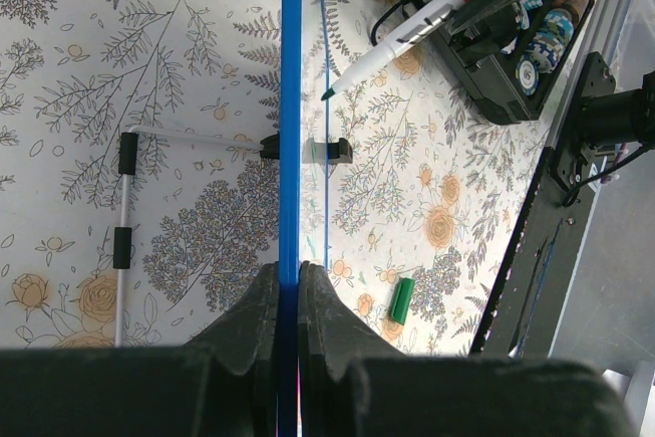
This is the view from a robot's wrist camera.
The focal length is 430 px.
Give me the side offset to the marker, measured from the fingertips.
Roughly 5 centimeters right.
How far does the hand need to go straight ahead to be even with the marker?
About 9 centimeters along the axis.
